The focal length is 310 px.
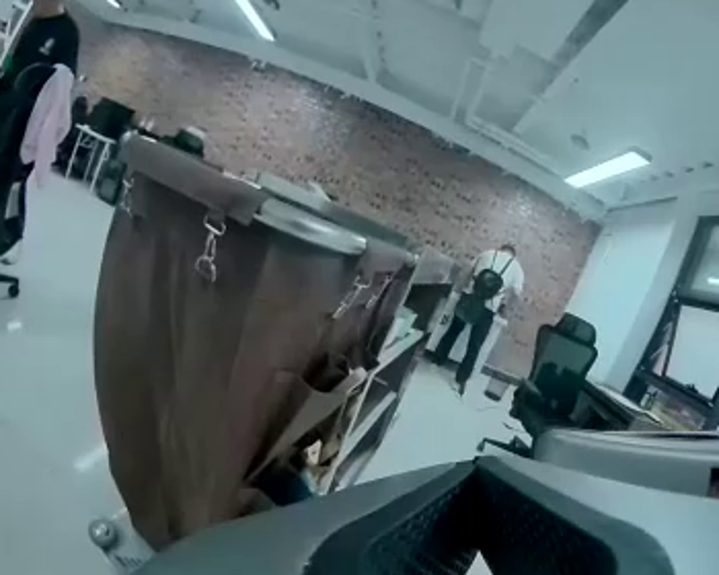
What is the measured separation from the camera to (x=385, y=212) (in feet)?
11.887

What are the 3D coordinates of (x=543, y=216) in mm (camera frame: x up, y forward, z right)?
(881, 3190, 2139)

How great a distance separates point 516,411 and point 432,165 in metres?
2.885

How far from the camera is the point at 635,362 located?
204.9 centimetres

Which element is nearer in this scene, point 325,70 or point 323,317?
point 323,317

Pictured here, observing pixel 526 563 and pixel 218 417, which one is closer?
pixel 526 563

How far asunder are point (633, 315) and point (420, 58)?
11.181ft

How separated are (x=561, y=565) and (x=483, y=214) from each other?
3.705m

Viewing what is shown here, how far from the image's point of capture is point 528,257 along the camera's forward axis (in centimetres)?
325.5

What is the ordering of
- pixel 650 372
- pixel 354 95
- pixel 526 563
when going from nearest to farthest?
pixel 526 563, pixel 650 372, pixel 354 95

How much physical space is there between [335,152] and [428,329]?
10.224 feet

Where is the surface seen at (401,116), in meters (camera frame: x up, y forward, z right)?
(2.094, 3.520, 0.416)

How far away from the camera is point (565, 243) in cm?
314.0

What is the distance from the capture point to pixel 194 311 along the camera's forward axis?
1.056 feet

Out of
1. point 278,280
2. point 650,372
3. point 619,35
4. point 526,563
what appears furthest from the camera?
point 650,372

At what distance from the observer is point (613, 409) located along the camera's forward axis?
1.419m

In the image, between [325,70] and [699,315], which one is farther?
[325,70]

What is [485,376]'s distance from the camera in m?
3.288

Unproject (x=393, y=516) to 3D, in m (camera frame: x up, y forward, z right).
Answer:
(-0.058, 0.069, 0.005)

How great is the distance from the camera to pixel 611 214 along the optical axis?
2954mm

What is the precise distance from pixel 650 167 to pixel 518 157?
1517 mm

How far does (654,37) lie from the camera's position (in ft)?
3.105

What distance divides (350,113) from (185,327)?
398.4 centimetres
